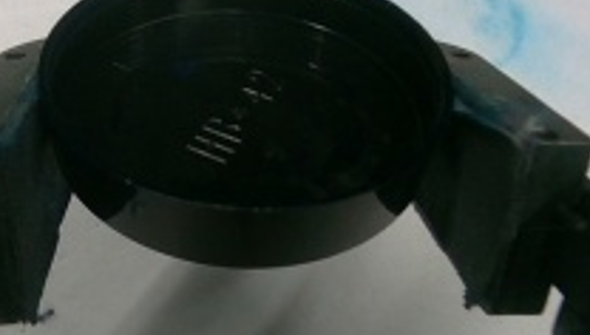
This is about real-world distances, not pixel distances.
> The spot at pixel 307,52 and the spot at pixel 375,95: distance? Tell me briefly.
Roughly 1.4 cm.
> The spot at pixel 307,52 is how far from the camera? Tell me briefly.
Its depth is about 10.9 cm.
> Is the spot at pixel 174,282 nearer to the camera than the spot at pixel 458,191, or the other way round? Tell me briefly.
the spot at pixel 458,191
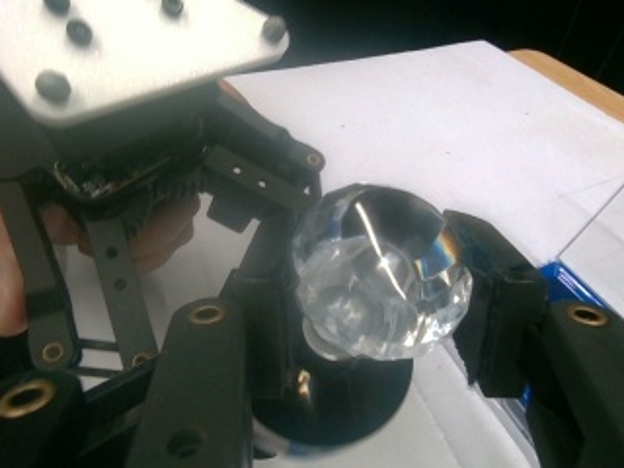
> The spot at pixel 406,205 and the spot at pixel 566,38: distance? Tell me briefly.
Roughly 149.1 cm.
> The spot at pixel 527,182 is how far from the camera? Tell me briefly.
Its depth is about 33.0 cm.
> Is the spot at pixel 406,205 nearer to the camera than the spot at pixel 293,166, or the other way round? Tell me briefly.
the spot at pixel 406,205
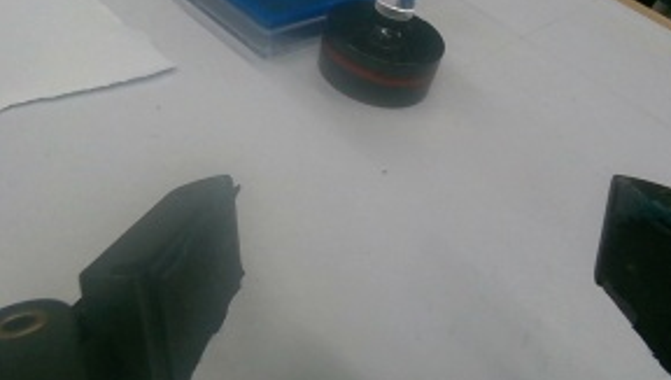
> The spot at pixel 119,33 and the spot at pixel 320,301: distance? Tell me briefly.
Roughly 14.3 cm.
> The spot at pixel 590,238 is how far from the camera? Tell me briefly.
Its depth is about 18.5 cm.
> Is the spot at pixel 68,238 nearer to the camera than the spot at pixel 653,280, or the other way round? Tell me briefly.
the spot at pixel 653,280
